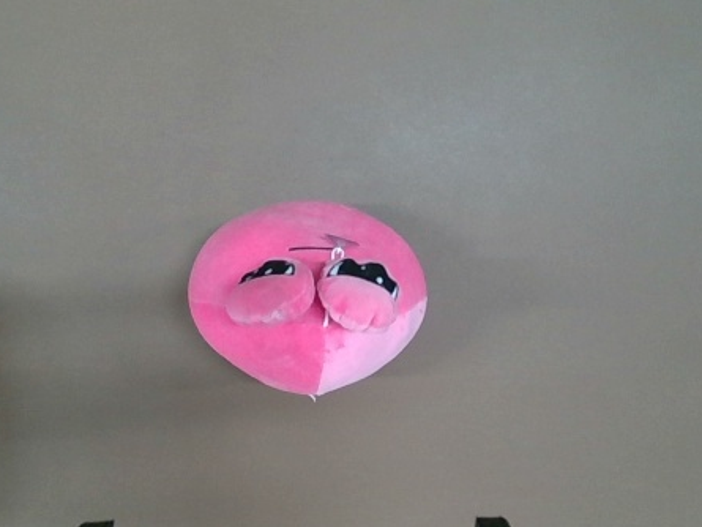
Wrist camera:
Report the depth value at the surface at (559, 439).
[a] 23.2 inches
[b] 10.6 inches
a
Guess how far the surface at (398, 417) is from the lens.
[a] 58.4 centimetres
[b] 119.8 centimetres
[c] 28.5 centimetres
a
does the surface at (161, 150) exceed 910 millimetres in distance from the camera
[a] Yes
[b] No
b
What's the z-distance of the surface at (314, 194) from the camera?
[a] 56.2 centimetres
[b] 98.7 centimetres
a
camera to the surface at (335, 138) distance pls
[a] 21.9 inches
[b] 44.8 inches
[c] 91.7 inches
a
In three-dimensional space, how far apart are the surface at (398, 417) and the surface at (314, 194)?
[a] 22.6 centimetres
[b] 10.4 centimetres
a
